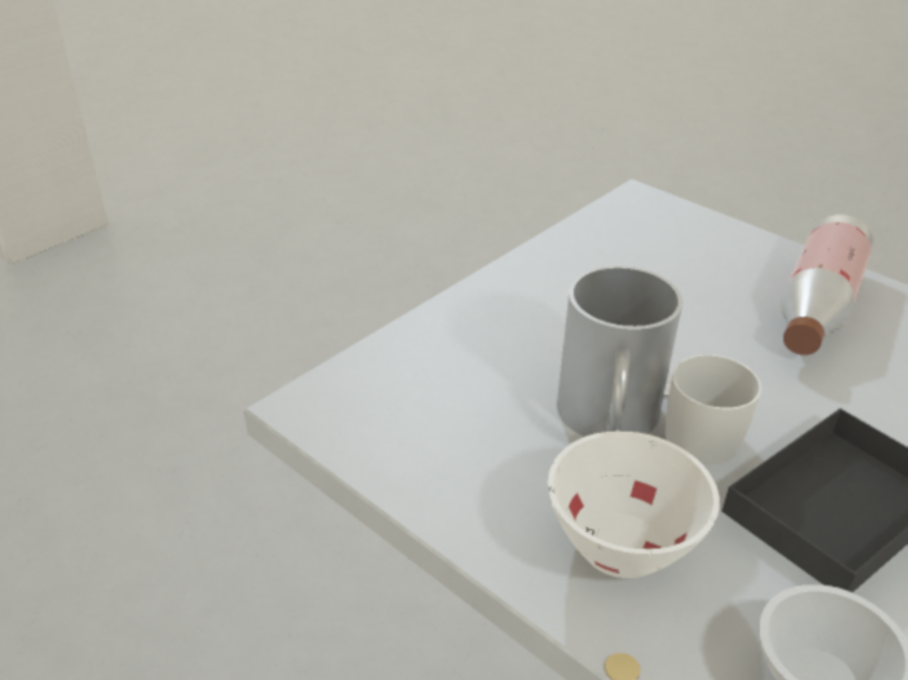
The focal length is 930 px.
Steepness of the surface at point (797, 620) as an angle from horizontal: 62°
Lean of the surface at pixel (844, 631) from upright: 29°
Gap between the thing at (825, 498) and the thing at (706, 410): 1 inch
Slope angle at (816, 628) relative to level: 60°
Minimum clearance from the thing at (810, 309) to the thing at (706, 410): 4 inches
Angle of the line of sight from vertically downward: 53°
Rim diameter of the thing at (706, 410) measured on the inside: 2 inches
